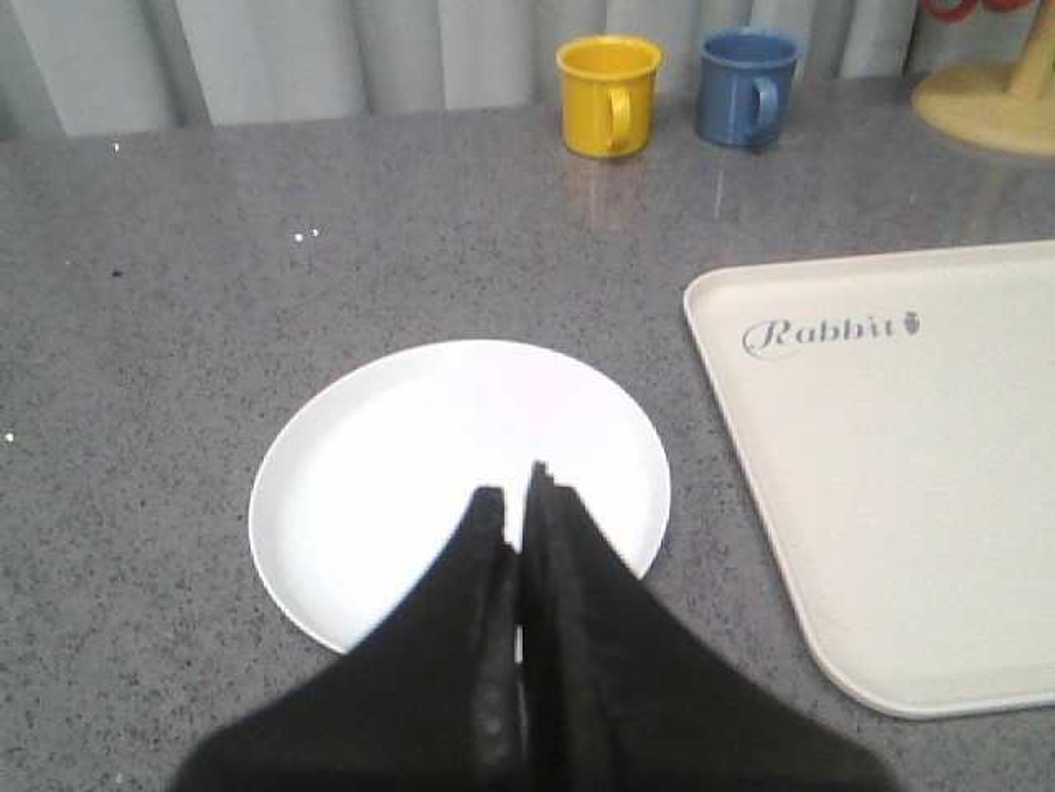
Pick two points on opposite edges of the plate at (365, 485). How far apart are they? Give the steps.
Real span ≈ 18.7 cm
Edges: (250, 533), (653, 427)
Span in pixels = √((653 - 250)² + (533 - 427)²) = 417 px
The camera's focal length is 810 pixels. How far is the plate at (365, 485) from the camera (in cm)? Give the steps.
Distance from the camera = focal length · real span / span in pixels = 810 · 18.7 / 417 = 36.3 cm
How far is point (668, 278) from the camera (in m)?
0.502
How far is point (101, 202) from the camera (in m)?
0.610
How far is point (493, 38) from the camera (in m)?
0.671
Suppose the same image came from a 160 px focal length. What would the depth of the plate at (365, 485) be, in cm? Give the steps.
Distance from the camera = focal length · real span / span in pixels = 160 · 18.7 / 417 = 7.2 cm
